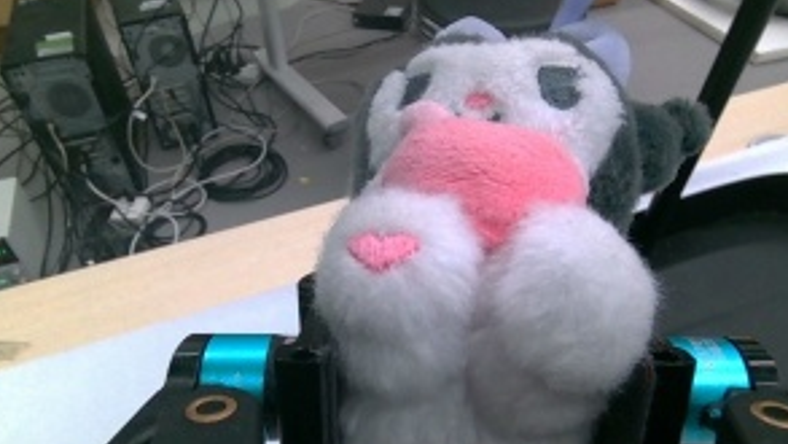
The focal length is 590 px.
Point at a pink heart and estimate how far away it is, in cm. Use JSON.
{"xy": [383, 251], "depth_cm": 7.4}
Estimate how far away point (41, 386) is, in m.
0.282
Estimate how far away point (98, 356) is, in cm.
29.4
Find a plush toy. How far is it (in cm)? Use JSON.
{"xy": [490, 291], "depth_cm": 7.2}
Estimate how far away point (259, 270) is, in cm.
35.7
